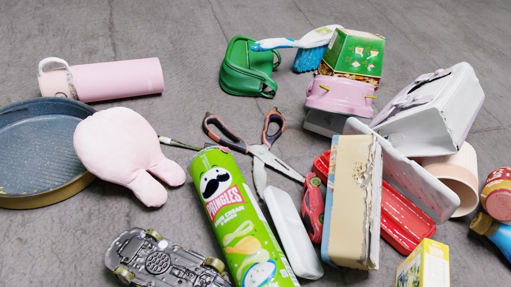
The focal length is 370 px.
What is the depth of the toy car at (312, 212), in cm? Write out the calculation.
Opposite edges: (316, 175), (311, 242)
Real span across the line of sight: about 9.6 cm
Span in pixels = sqrt((316 - 311)^2 + (242 - 175)^2) = 67 px
Distance = focal length * real span / span in pixels = 370 * 9.6 / 67 = 53.0 cm
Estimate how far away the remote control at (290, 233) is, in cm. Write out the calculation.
Opposite edges: (271, 185), (312, 279)
Real span across the line of sight: about 13.9 cm
Span in pixels = sqrt((312 - 271)^2 + (279 - 185)^2) = 103 px
Distance = focal length * real span / span in pixels = 370 * 13.9 / 103 = 49.9 cm
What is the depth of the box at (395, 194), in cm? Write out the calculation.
Opposite edges: (343, 127), (448, 219)
Real span across the line of sight: about 20.8 cm
Span in pixels = sqrt((448 - 343)^2 + (219 - 127)^2) = 140 px
Distance = focal length * real span / span in pixels = 370 * 20.8 / 140 = 55.0 cm
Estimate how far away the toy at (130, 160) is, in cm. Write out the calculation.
Opposite edges: (84, 119), (166, 201)
Real span across the line of sight: about 16.5 cm
Span in pixels = sqrt((166 - 84)^2 + (201 - 119)^2) = 116 px
Distance = focal length * real span / span in pixels = 370 * 16.5 / 116 = 52.6 cm
